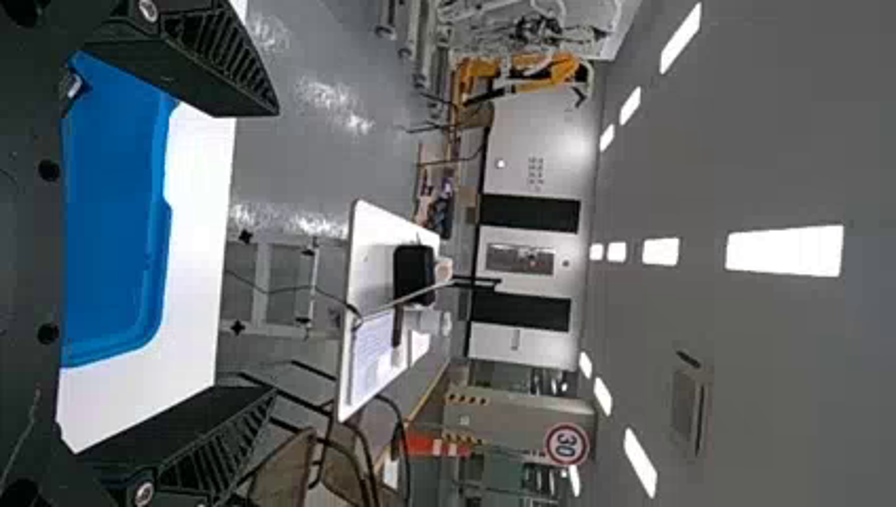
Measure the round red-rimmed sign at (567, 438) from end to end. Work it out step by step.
Physical size ≈ 44.8 cm
Endpoints: (567, 423), (567, 465)
Apparent size = 465 - 423 = 42 px
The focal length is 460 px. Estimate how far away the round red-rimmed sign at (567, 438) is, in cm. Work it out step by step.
Distance = focal length * physical size / apparent size = 460 * 44.8 / 42 = 490.7 cm
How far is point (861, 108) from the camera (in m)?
2.31
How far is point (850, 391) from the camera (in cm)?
219.9
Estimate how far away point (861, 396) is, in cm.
213.1
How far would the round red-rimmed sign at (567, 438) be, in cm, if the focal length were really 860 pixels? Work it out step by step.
Distance = focal length * physical size / apparent size = 860 * 44.8 / 42 = 917.3 cm
